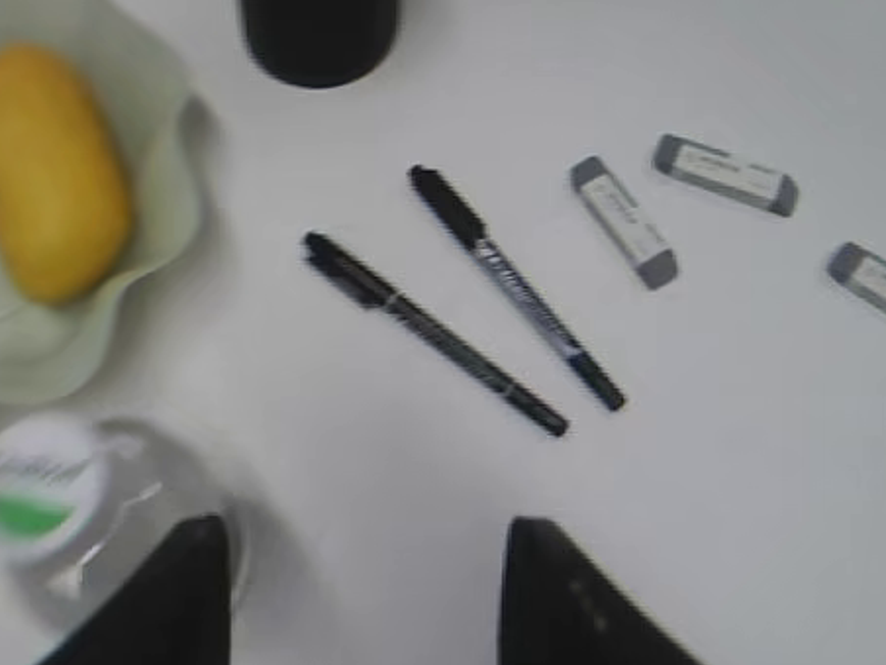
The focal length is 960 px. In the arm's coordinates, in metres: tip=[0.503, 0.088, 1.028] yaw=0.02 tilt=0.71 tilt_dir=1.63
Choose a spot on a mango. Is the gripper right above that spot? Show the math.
Mango: at (36, 159)
Where the gripper would land: (374, 653)
Error right in the image ≈ -0.132 m
Error up in the image ≈ 0.183 m
Image right, in the arm's axes = (cos(yaw), sin(yaw)) = (cos(0.02), sin(0.02)) = (1.000, 0.020)
Image up, in the arm's axes = (-sin(yaw), cos(yaw)) = (-0.020, 1.000)
Move = error right · image right + error up · image up = -0.132 · (1.000, 0.020) + 0.183 · (-0.020, 1.000) = (-0.136, 0.180) m
New position = tip + move = (0.503, 0.088) + (-0.136, 0.180) = (0.367, 0.268) m
Length of the move = √((-0.136)² + 0.180²) = 0.226 m
Lined up (within 0.02 m)? 0.226 ≥ 0.02, so no
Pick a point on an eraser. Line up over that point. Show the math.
Eraser: at (598, 187)
Where the gripper would land: (374, 653)
Error right in the image ≈ 0.099 m
Error up in the image ≈ 0.195 m
Image right, in the arm's axes = (cos(yaw), sin(yaw)) = (cos(0.02), sin(0.02)) = (1.000, 0.020)
Image up, in the arm's axes = (-sin(yaw), cos(yaw)) = (-0.020, 1.000)
Move = error right · image right + error up · image up = 0.099 · (1.000, 0.020) + 0.195 · (-0.020, 1.000) = (0.095, 0.197) m
New position = tip + move = (0.503, 0.088) + (0.095, 0.197) = (0.598, 0.285) m
Length of the move = √(0.095² + 0.197²) = 0.219 m
Lined up to begin with (within 0.02 m)? 0.219 ≥ 0.02, so no
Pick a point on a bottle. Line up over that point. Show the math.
Bottle: at (75, 501)
Where the gripper would land: (374, 653)
Error right in the image ≈ -0.066 m
Error up in the image ≈ 0.029 m
Image right, in the arm's axes = (cos(yaw), sin(yaw)) = (cos(0.02), sin(0.02)) = (1.000, 0.020)
Image up, in the arm's axes = (-sin(yaw), cos(yaw)) = (-0.020, 1.000)
Move = error right · image right + error up · image up = -0.066 · (1.000, 0.020) + 0.029 · (-0.020, 1.000) = (-0.067, 0.028) m
New position = tip + move = (0.503, 0.088) + (-0.067, 0.028) = (0.436, 0.116) m
Length of the move = √((-0.067)² + 0.028²) = 0.073 m
Lined up to begin with (within 0.02 m)? 0.073 ≥ 0.02, so no
